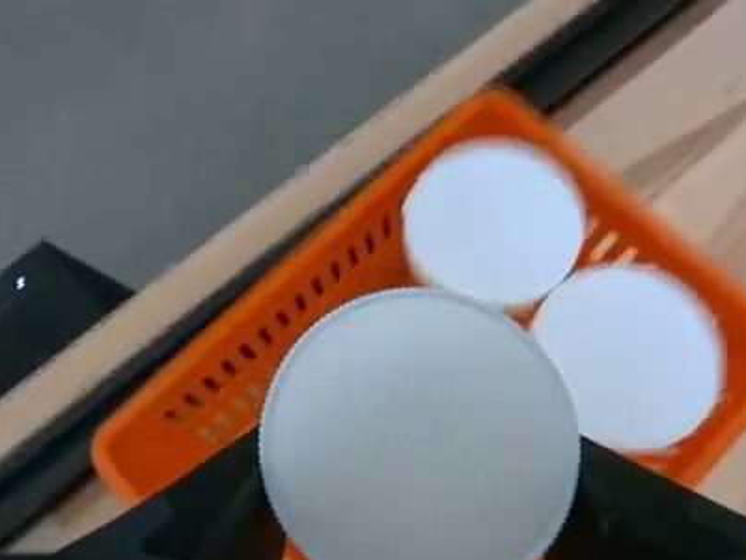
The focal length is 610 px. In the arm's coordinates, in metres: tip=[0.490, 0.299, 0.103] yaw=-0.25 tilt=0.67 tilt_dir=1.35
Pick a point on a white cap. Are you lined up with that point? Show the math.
White cap: pixel (422, 448)
Where the gripper would land if lowered straight down: (414, 447)
Offset right in the picture ≈ -0.001 m
Offset up in the picture ≈ -0.005 m
Picture right, in the arm's axes = (cos(yaw), sin(yaw)) = (cos(-0.25), sin(-0.25)) = (0.969, -0.247)
Picture up, in the arm's axes = (-sin(yaw), cos(yaw)) = (0.247, 0.969)
Move = offset right · picture right + offset up · picture up = -0.001 · (0.969, -0.247) + (-0.005) · (0.247, 0.969) = (-0.002, -0.005) m
Target = tip + move = (0.490, 0.299) + (-0.002, -0.005) = (0.488, 0.294) m
Length of the move = √((-0.002)² + (-0.005)²) = 0.005 m
Lined up (within 0.02 m)? 0.005 < 0.02, so yes
